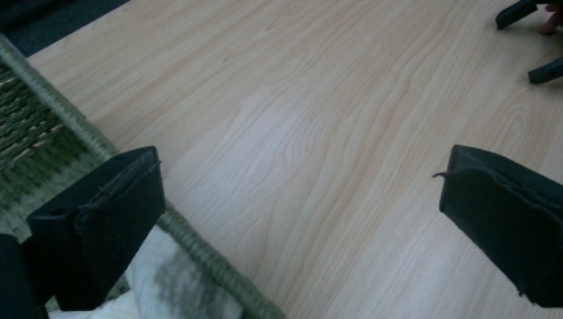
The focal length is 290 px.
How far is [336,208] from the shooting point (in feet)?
0.831

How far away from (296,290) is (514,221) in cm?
18.3

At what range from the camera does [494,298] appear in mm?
219

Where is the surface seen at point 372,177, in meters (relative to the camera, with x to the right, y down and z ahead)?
(0.086, 0.017, 0.268)

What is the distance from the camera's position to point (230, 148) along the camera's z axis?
0.924ft

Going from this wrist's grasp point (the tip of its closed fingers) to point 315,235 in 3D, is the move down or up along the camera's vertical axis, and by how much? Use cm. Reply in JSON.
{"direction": "down", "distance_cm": 5.8}

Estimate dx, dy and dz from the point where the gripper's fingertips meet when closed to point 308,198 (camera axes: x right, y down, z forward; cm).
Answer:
(1.5, 2.9, 14.5)

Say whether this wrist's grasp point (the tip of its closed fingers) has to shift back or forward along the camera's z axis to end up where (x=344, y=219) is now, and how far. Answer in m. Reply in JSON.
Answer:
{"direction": "forward", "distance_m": 0.136}

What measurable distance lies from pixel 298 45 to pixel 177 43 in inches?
5.90

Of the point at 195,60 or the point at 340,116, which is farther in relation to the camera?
the point at 195,60

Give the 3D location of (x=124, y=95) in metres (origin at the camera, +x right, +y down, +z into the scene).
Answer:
(-0.171, -0.070, 0.313)

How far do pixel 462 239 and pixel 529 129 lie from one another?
0.156 m

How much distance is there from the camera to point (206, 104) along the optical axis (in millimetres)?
308

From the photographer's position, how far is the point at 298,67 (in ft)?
1.106

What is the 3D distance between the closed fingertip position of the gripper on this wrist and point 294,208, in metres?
0.145

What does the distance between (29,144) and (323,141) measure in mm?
277

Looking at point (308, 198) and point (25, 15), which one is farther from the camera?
point (25, 15)

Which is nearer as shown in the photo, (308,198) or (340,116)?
(308,198)

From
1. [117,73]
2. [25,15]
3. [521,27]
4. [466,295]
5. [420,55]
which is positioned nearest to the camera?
[466,295]

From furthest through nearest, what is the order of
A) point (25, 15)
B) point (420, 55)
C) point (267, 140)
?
point (25, 15)
point (420, 55)
point (267, 140)

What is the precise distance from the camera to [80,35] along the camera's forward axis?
0.360 meters

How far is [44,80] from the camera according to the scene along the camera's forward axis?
0.172m

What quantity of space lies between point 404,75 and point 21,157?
1.321 feet

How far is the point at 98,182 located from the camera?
0.067 meters

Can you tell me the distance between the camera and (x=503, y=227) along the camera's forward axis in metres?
0.067

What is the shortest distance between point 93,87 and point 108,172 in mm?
308

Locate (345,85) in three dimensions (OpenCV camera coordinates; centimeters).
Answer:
(7.4, -8.2, 32.4)
